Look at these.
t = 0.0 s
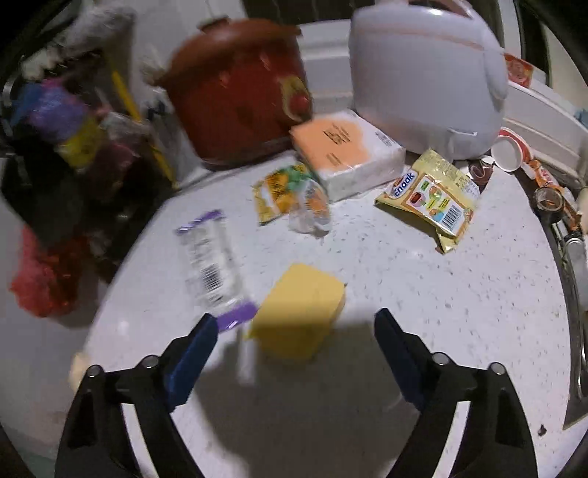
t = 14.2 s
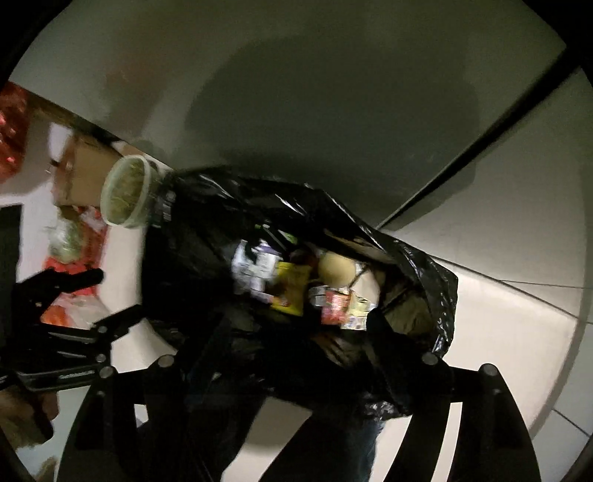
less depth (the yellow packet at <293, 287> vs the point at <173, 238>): the point at <173, 238>
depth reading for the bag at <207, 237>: 36.0 centimetres
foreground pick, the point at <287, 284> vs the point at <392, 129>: the point at <392, 129>
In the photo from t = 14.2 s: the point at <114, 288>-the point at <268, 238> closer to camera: the point at <268, 238>
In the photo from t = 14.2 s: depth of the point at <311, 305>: 51.6 centimetres
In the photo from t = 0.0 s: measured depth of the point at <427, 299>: 13.8 centimetres
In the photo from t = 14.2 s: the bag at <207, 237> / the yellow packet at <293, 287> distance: 23.9 centimetres
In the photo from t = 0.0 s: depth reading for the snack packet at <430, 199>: 15.8 centimetres
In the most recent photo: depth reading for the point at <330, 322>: 50.4 centimetres
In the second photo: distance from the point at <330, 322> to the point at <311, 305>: 5.8 centimetres
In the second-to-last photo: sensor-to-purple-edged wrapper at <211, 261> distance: 18.1 centimetres
